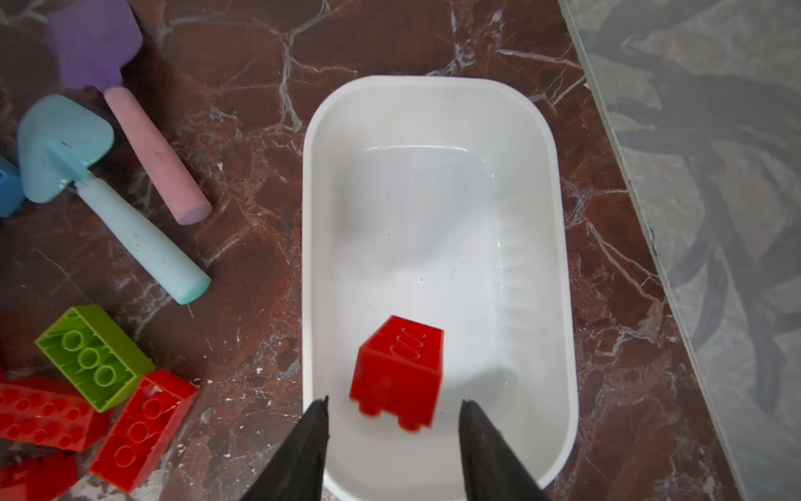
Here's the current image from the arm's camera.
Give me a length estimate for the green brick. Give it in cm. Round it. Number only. 7
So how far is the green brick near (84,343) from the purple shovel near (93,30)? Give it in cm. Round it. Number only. 22
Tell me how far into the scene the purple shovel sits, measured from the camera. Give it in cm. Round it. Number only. 22
